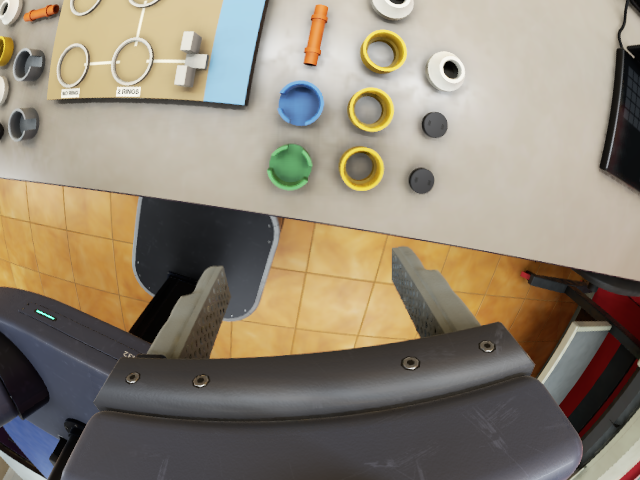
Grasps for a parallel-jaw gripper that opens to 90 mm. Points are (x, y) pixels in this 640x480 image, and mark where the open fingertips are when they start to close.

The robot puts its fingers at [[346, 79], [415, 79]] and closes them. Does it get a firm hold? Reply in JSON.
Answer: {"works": false, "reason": "slips"}

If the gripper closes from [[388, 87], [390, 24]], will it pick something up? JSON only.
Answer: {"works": true}

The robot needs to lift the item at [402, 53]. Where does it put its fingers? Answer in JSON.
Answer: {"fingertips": [[359, 32], [401, 76]]}

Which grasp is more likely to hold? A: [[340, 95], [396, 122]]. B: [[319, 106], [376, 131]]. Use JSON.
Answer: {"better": "A", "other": "blocked"}

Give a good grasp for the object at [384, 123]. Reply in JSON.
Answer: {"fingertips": [[362, 80], [374, 139]]}

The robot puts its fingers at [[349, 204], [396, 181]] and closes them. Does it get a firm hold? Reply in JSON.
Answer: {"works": false, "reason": "slips"}

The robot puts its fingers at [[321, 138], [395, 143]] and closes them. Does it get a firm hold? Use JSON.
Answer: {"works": false, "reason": "slips"}

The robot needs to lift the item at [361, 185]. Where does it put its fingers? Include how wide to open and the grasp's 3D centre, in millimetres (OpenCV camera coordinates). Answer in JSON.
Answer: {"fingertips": [[339, 188], [378, 144]], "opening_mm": 71, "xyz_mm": [46, -87, 359]}

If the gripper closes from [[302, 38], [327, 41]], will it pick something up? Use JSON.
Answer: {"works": true}

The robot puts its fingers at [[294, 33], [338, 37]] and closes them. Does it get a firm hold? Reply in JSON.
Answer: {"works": true}

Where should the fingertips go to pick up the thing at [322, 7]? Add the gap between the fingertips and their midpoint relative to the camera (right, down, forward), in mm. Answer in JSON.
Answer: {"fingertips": [[300, 33], [332, 39]], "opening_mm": 37, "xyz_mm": [-4, -232, 301]}

